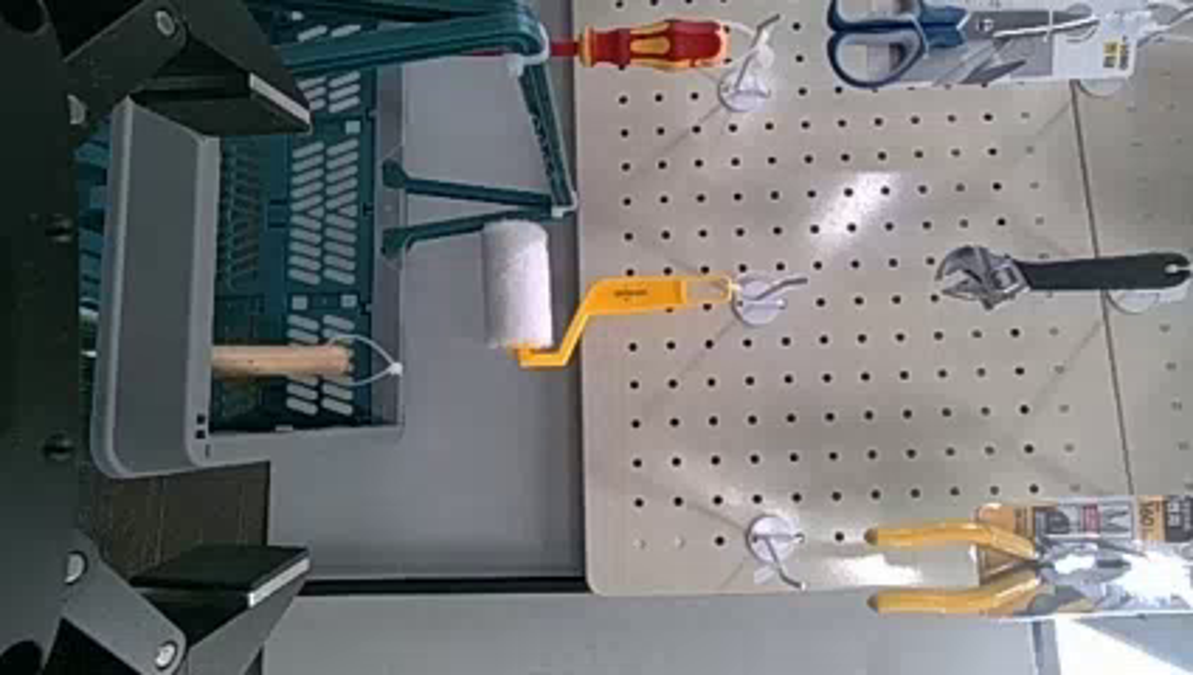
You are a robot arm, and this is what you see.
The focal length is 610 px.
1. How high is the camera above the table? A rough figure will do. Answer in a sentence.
The camera is at 19 inches.
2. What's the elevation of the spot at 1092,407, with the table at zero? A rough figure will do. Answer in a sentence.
It's 1 inch up.
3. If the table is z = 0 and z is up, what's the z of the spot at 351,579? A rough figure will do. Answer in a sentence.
Its height is 0 inches.
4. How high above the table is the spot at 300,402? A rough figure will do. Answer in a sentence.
Its height is 4 inches.
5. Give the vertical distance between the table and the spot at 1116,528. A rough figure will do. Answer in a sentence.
It's 4 inches up.
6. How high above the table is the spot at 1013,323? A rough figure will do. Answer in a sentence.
Its height is 1 inch.
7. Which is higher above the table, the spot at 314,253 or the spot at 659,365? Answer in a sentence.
The spot at 314,253 is higher.
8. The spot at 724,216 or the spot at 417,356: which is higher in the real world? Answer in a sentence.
It's the spot at 724,216.
